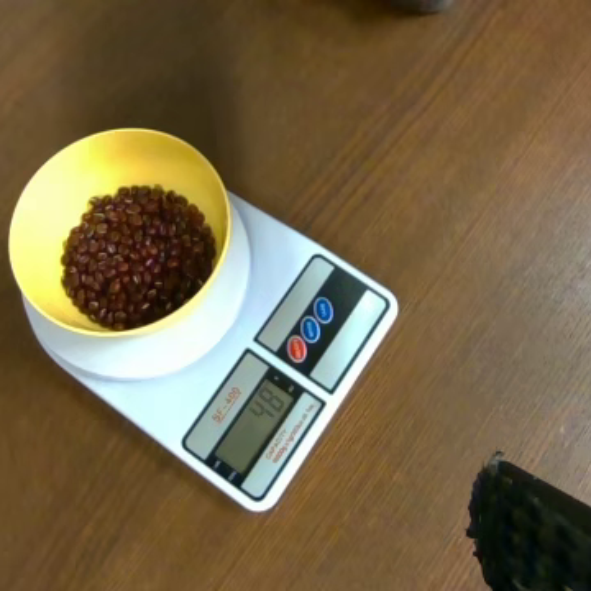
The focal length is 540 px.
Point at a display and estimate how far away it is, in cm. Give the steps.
Pixel: (250, 434)
Edge pixels: (227, 464), (280, 389)
Apparent size = sqrt((280 - 227)^2 + (464 - 389)^2) = 92 px
True size: about 5.2 cm
Distance = focal length * true size / apparent size = 540 * 5.2 / 92 = 30.5 cm
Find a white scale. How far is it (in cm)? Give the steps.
Pixel: (230, 384)
Edge pixels: (137, 424), (272, 219)
Apparent size = sqrt((272 - 137)^2 + (424 - 219)^2) = 245 px
True size: about 15.1 cm
Distance = focal length * true size / apparent size = 540 * 15.1 / 245 = 33.3 cm
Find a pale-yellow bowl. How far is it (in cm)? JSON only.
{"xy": [119, 158], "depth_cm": 31.5}
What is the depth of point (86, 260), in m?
0.314
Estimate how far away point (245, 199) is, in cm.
37.4
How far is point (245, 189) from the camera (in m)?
0.376
